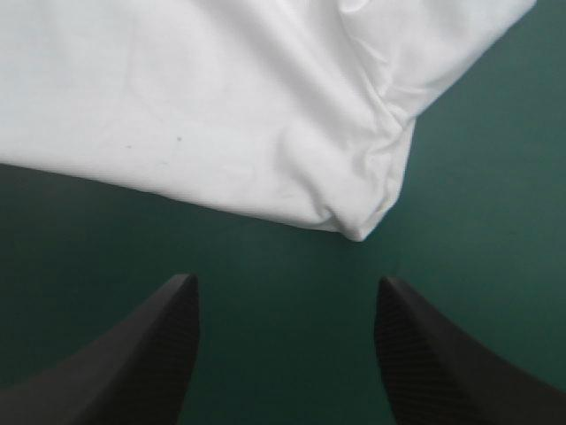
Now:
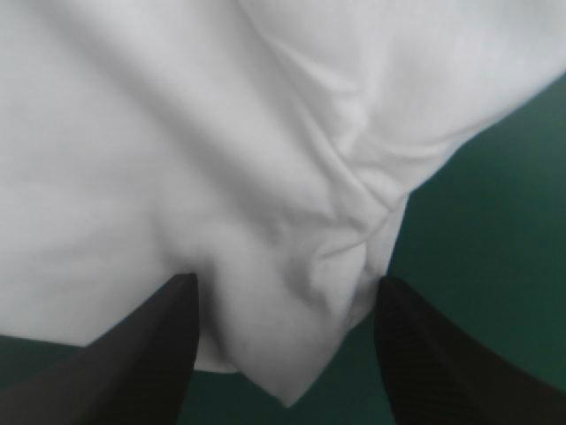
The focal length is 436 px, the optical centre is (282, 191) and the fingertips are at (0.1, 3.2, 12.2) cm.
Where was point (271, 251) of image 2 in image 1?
[342, 154]
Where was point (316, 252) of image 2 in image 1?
[368, 150]
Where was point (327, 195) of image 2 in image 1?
[373, 118]
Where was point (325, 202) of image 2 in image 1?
[372, 122]
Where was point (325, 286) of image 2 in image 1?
[371, 168]
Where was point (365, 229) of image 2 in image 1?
[391, 137]
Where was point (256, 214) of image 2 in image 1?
[336, 135]
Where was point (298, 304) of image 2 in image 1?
[359, 180]
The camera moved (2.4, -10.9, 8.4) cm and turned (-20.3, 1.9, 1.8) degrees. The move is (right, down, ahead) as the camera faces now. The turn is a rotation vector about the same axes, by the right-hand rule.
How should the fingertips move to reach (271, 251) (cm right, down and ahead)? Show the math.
Same point in image 1: (342, 154)
Lens distortion: small
Corrected for the turn = (342, 154) rotated by (20.3, -1.9, -1.8) degrees = (329, -15)
Shift in y = -15 - 251 = -266 px
Pixels from centre = -15 - 191 = -206 px
Depth = (focal length * move down - pixels from centre * move ahead) / shift = (436 * (-10.9) - (-206) * 8.4) / (-266) = (-4752.4 - (-1730.4)) / (-266) = -3022 / (-266) = 11.4 cm
Right of the camera = (x - centre x) * depth / focal length = (271 - 282) * 11.4 / 436 = -0.3 cm
Down from the camera = (y - centre y) * depth / focal length = (251 - 191) * 11.4 / 436 = 1.6 cm
From the fingertips = (right, down, depth) - fingertips = (-0.3, 1.6, 11.4) - (0.1, 3.2, 12.2) = (-0.4, -1.6, -0.8) cm
Would the fingertips close on that exact spot? no
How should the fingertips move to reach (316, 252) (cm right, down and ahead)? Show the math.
Same point in image 1: (368, 150)
Lens distortion: small
Corrected for the turn = (368, 150) rotated by (20.3, -1.9, -1.8) degrees = (357, -21)
Shift in y = -21 - 252 = -273 px
Pixels from centre = -21 - 191 = -212 px
Depth = (focal length * move down - pixels from centre * move ahead) / shift = (436 * (-10.9) - (-212) * 8.4) / (-273) = (-4752.4 - (-1780.8)) / (-273) = -2971.6 / (-273) = 10.9 cm
Right of the camera = (x - centre x) * depth / focal length = (316 - 282) * 10.9 / 436 = 0.9 cm
Down from the camera = (y - centre y) * depth / focal length = (252 - 191) * 10.9 / 436 = 1.5 cm
From the fingertips = (right, down, depth) - fingertips = (0.9, 1.5, 10.9) - (0.1, 3.2, 12.2) = (0.8, -1.7, -1.3) cm
Would the fingertips close on that exact spot? no
